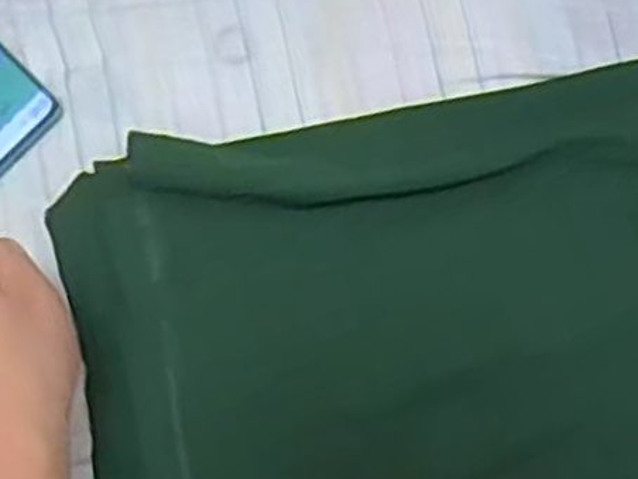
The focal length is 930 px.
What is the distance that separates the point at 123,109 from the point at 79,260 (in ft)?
0.290

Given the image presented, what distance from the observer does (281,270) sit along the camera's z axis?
487mm

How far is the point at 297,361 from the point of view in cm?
48.0

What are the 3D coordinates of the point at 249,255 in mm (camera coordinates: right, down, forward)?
(-34, 9, 489)

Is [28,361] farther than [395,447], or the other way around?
[395,447]

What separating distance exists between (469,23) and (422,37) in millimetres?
27

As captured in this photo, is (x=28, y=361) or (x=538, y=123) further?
(x=538, y=123)

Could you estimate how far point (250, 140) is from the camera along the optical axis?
1.635 ft

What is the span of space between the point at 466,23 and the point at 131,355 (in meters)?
0.251

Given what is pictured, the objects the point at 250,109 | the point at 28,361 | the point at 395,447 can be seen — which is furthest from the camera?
the point at 250,109

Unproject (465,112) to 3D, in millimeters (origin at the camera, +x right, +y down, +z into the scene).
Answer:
(77, -65, 486)

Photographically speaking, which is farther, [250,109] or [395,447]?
[250,109]

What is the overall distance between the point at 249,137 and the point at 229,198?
39 mm

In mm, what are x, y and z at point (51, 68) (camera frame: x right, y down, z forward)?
(-142, -91, 542)

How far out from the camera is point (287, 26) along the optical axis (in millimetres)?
533

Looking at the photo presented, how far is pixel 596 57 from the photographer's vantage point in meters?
0.504

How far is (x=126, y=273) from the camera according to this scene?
0.493m

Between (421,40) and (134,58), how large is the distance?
15.7cm

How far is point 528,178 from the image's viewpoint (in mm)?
484

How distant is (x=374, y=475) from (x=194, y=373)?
0.105m

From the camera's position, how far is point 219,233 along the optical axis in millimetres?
491

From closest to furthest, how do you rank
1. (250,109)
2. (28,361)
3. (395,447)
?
(28,361) → (395,447) → (250,109)

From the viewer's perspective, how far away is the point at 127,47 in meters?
0.540
